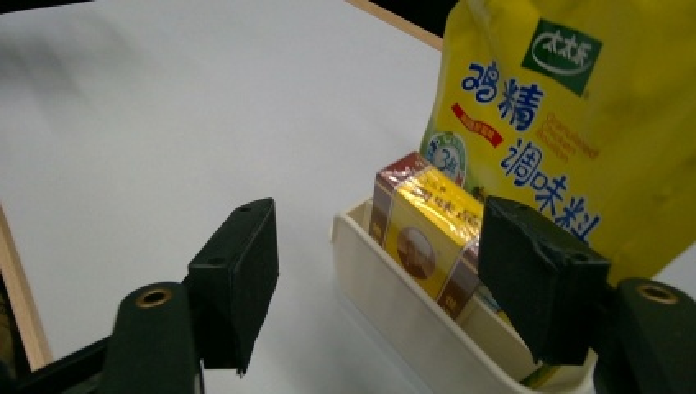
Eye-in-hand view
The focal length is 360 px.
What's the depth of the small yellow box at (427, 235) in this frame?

0.144 m

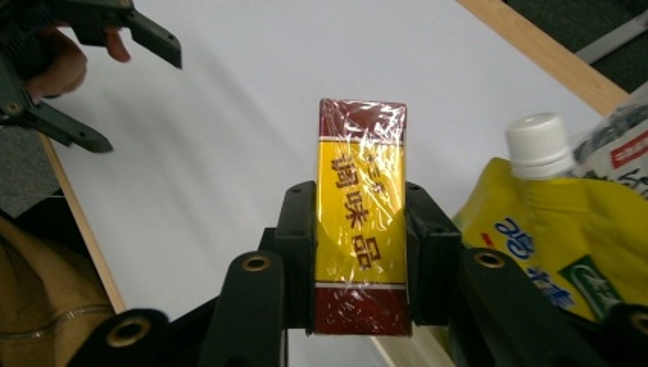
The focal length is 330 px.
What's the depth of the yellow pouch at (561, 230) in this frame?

0.131 m

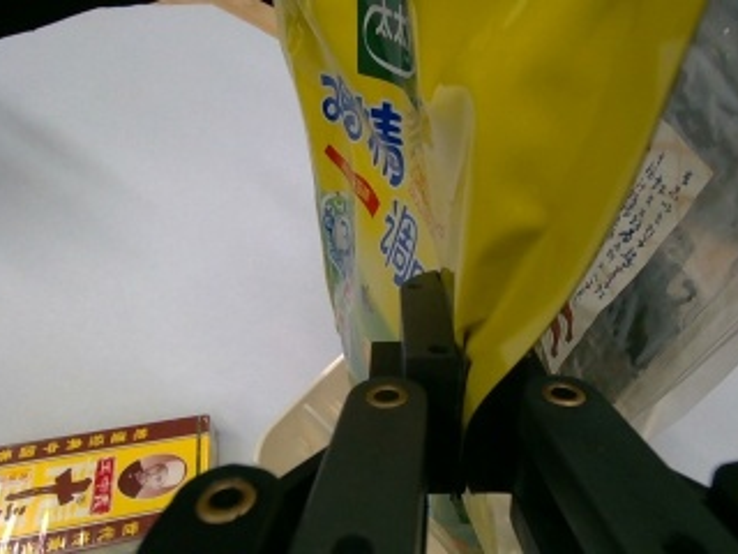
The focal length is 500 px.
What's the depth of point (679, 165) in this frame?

0.157 m

